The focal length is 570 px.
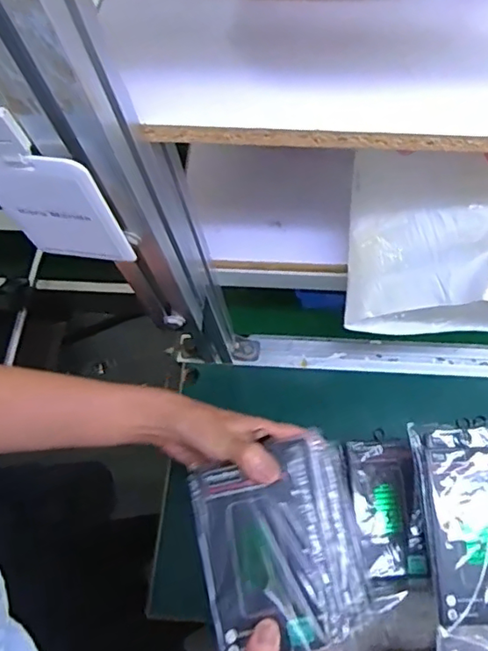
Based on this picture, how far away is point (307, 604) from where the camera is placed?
429mm

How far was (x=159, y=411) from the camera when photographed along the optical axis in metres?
0.504

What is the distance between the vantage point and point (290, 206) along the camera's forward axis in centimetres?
58.4

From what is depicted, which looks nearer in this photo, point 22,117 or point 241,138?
point 22,117

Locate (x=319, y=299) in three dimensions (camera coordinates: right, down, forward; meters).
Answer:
(0.099, -0.036, 0.743)

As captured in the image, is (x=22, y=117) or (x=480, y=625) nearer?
(x=22, y=117)

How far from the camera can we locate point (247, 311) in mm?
801

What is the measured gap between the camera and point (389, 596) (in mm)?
583

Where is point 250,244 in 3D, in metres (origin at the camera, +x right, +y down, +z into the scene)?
(0.007, -0.087, 0.591)

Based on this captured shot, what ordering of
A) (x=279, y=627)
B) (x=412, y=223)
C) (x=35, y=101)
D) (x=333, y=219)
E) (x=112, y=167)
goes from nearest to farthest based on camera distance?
1. (x=35, y=101)
2. (x=112, y=167)
3. (x=279, y=627)
4. (x=412, y=223)
5. (x=333, y=219)

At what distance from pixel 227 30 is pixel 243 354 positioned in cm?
48.9

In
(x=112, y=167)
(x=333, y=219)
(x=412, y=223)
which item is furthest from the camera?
(x=333, y=219)

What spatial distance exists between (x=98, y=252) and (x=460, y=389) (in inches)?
21.93

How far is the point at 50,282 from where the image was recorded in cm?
77.7

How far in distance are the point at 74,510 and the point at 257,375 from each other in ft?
0.960

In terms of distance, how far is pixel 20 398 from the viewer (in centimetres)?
49.0

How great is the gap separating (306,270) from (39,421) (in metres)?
0.283

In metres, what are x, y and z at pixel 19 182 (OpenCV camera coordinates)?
(-0.120, -0.078, 0.313)

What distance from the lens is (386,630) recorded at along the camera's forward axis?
1.945ft

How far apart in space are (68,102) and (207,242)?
1.134 ft

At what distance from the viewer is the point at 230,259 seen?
1.942 ft

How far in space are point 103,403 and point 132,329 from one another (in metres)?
1.071

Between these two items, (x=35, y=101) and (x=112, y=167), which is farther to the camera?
(x=112, y=167)
